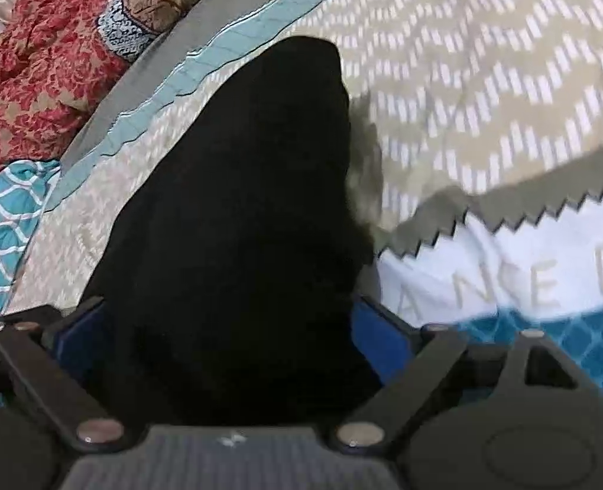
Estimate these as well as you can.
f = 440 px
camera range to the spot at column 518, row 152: 16.2 centimeters
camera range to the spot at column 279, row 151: 16.0 centimeters
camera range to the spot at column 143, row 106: 58.5 centimeters
